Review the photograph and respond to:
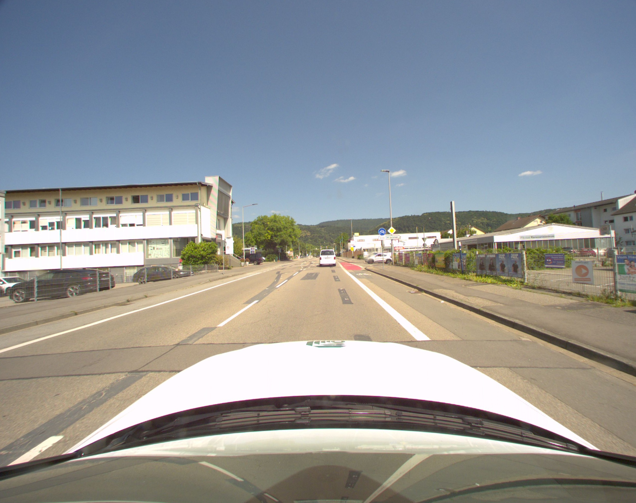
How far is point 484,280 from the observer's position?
9.33 metres

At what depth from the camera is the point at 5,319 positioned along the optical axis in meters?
6.93

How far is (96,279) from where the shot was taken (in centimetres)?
1318

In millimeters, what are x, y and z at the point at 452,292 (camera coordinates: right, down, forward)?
(4322, 1396, 7910)

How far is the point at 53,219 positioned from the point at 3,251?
11774mm

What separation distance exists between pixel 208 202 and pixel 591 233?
6359 centimetres

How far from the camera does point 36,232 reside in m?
30.6

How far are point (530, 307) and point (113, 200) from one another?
150 ft

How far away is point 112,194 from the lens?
32340 millimetres

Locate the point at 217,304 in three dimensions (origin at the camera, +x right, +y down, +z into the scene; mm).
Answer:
(-3518, 1789, 7943)

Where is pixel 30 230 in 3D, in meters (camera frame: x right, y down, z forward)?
(-38.06, -2.57, 31.00)

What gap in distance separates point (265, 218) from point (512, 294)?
53752mm

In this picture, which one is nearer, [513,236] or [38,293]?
[38,293]

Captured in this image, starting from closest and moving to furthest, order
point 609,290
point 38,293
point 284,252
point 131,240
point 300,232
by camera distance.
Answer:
point 609,290 < point 38,293 < point 131,240 < point 300,232 < point 284,252

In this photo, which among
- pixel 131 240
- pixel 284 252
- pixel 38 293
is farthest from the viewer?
pixel 284 252

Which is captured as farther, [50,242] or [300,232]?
[300,232]

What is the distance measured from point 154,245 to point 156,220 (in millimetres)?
3164

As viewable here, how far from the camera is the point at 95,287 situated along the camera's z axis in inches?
460

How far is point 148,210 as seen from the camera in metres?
30.8

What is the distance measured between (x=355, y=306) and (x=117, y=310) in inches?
322

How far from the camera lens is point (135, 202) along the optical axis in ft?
111

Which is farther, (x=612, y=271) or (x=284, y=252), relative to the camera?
(x=284, y=252)

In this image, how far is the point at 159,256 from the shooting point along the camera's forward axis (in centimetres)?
3080
